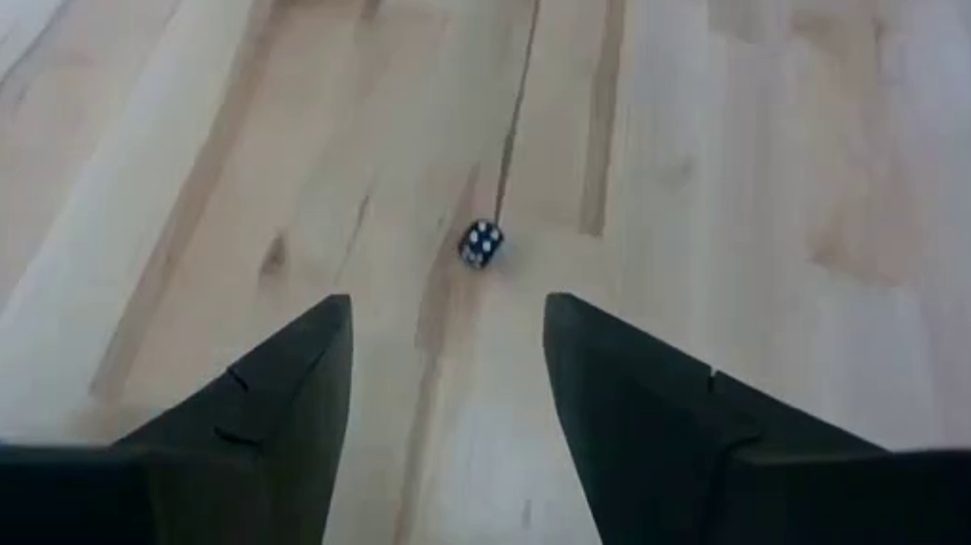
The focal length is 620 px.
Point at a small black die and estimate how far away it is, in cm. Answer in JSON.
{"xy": [481, 240], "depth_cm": 24.7}
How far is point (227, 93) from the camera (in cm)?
28.2
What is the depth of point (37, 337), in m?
0.227
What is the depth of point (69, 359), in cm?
22.3
